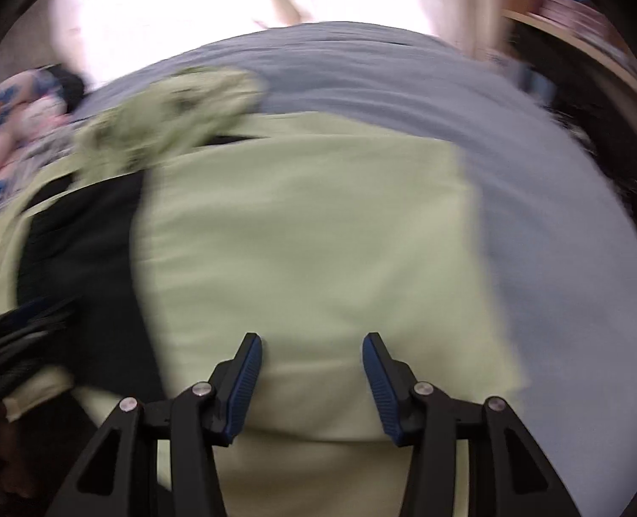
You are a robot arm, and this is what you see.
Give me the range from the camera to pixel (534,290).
129 mm
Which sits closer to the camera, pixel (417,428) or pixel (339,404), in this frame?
pixel (417,428)
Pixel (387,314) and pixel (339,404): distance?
49 mm
